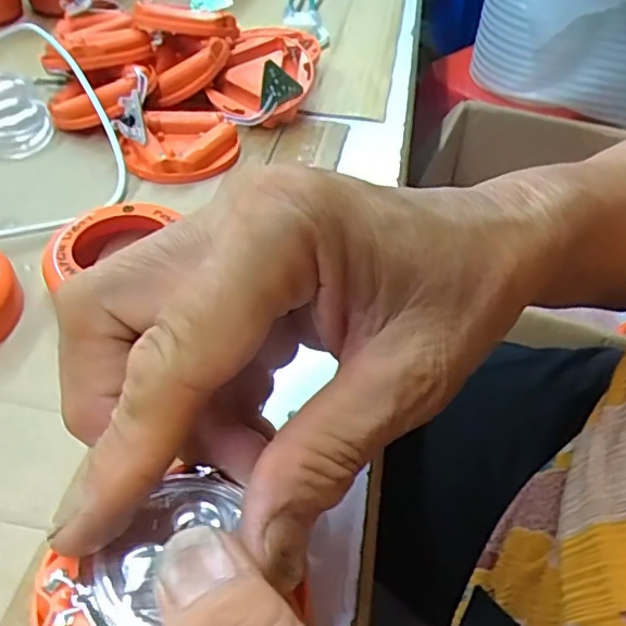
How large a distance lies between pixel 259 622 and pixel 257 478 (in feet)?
0.128

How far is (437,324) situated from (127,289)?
0.256 ft

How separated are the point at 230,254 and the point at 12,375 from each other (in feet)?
0.457

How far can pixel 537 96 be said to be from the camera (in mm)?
957

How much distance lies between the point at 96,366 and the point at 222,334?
39 mm

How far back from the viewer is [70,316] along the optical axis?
0.156 meters

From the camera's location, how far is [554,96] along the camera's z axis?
3.112 ft

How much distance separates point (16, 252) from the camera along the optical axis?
0.926 ft

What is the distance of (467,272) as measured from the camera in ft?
0.519

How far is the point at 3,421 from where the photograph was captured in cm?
22.3

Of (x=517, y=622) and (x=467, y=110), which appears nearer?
(x=517, y=622)

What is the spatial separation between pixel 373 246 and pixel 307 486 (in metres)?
0.058

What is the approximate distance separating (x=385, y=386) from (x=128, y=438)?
0.061 m

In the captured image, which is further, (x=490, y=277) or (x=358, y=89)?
(x=358, y=89)

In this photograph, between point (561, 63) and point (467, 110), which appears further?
point (561, 63)

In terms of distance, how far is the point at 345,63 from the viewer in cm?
43.9

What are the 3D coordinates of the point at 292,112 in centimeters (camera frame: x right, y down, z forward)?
(-1.2, -11.9, 36.8)

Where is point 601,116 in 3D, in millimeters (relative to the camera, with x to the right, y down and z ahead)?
(438, -298, 945)

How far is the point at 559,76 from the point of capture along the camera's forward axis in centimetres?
93.7

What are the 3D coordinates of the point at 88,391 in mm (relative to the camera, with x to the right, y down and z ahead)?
(-57, 20, 157)

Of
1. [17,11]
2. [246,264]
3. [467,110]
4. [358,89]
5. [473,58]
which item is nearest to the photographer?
[246,264]

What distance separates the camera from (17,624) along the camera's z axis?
176 millimetres

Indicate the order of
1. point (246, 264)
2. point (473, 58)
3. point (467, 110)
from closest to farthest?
point (246, 264) < point (467, 110) < point (473, 58)
